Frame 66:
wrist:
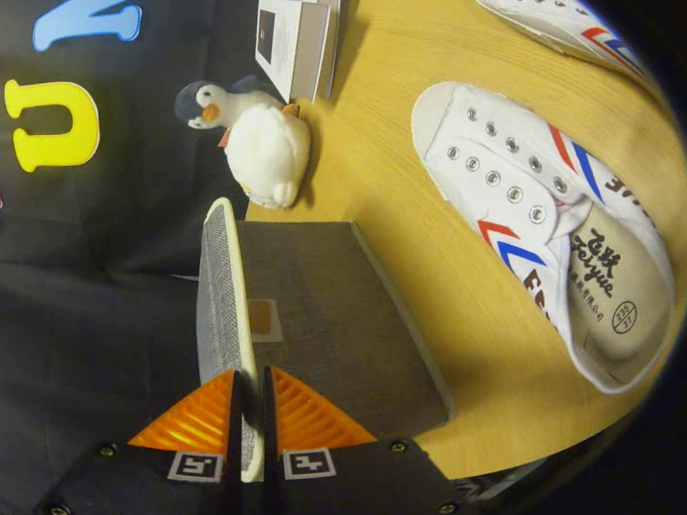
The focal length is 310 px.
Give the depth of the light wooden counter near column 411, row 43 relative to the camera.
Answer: 23 centimeters.
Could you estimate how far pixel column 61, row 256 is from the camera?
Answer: 77 centimeters.
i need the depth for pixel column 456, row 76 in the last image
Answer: 21 centimeters.
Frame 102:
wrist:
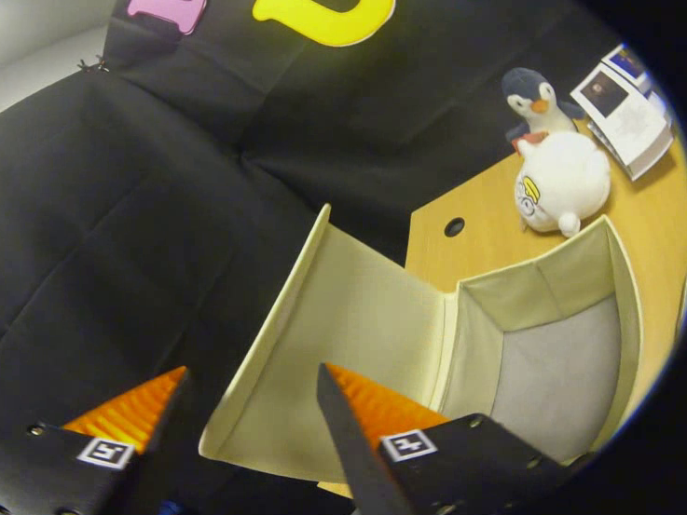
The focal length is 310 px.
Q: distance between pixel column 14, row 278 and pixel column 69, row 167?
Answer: 38 centimeters.
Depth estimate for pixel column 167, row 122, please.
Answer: 74 centimeters.
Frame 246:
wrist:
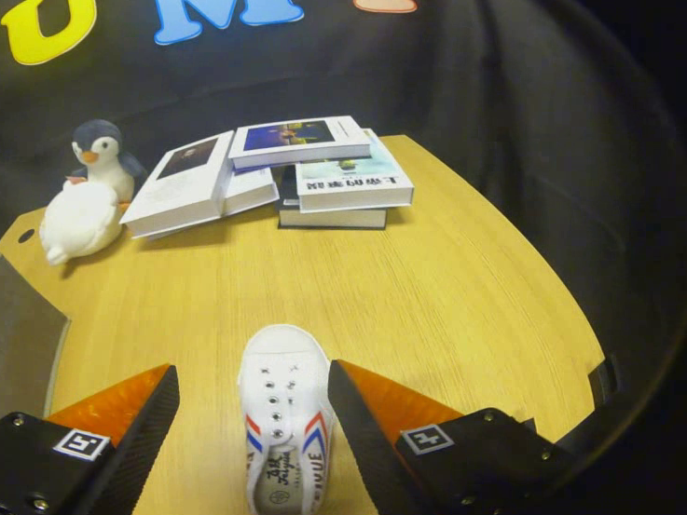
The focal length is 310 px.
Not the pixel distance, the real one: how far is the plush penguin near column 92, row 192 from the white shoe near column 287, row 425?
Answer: 51 centimeters.
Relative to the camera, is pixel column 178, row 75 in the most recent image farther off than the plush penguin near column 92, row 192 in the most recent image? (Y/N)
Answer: Y.
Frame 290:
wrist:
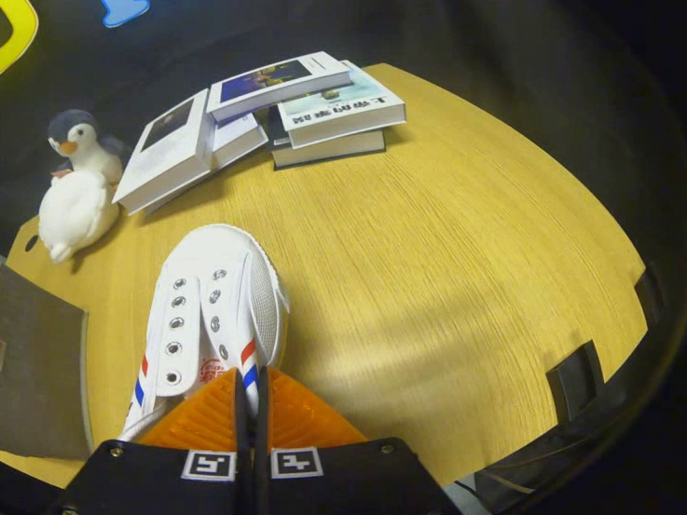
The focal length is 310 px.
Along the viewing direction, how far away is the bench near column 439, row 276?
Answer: 29 centimeters.
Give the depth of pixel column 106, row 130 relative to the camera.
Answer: 54 centimeters.
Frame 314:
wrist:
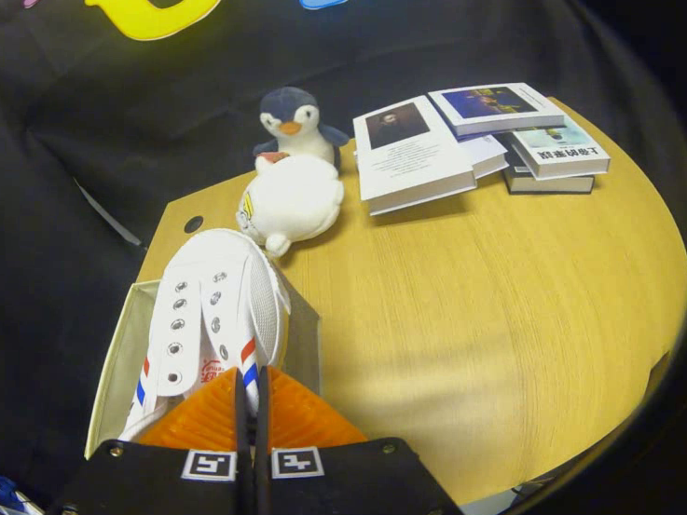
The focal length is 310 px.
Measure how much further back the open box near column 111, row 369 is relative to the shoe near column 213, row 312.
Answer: 10 centimeters.
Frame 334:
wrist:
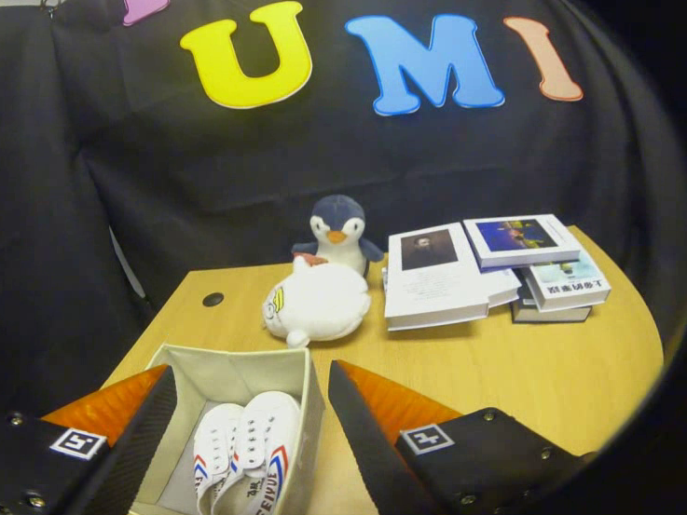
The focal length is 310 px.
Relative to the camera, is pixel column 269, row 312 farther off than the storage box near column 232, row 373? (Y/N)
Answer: Y.
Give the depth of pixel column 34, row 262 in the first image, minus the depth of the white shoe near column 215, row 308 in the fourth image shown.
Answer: 58 centimeters.
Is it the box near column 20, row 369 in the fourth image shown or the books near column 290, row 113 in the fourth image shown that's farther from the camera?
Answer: The books.
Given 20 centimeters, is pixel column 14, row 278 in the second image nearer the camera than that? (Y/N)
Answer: N.
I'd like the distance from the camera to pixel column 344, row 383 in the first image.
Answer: 19 centimeters.
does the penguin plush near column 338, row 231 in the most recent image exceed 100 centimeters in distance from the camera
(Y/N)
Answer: N.
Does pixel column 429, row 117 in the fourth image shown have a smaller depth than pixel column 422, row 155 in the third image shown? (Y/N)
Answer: Y.
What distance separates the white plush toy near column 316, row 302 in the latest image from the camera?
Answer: 49 centimeters.
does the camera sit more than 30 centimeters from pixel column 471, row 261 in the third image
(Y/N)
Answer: Y.
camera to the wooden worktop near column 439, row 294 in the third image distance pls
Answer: 36 centimeters.
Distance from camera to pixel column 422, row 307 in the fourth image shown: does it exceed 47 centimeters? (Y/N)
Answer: N.
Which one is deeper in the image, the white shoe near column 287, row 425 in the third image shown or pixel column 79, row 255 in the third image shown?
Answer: Pixel column 79, row 255 in the third image shown.
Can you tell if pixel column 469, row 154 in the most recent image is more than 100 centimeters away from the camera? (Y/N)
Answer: N.
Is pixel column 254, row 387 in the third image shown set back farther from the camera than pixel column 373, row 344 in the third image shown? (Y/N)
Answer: N.
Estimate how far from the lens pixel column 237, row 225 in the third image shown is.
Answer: 45 centimeters.
